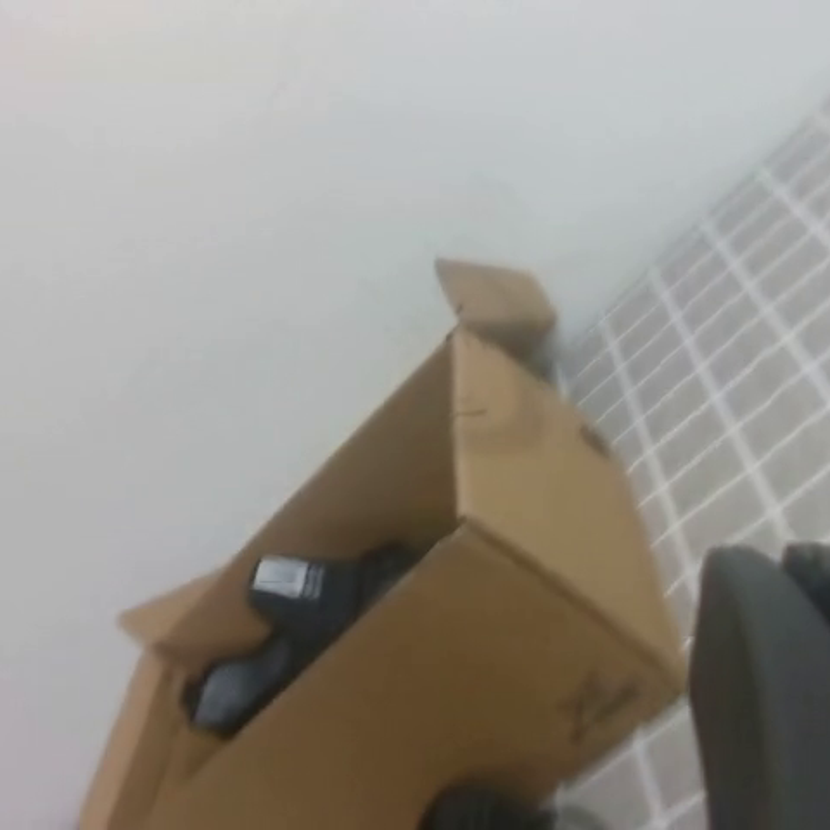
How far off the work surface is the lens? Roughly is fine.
About 281 mm
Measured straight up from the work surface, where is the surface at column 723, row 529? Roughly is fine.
About 0 mm
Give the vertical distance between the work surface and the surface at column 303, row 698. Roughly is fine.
About 113 mm
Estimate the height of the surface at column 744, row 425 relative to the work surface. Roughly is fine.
About 0 mm
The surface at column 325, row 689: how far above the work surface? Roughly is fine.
About 110 mm
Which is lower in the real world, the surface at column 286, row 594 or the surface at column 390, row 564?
The surface at column 390, row 564
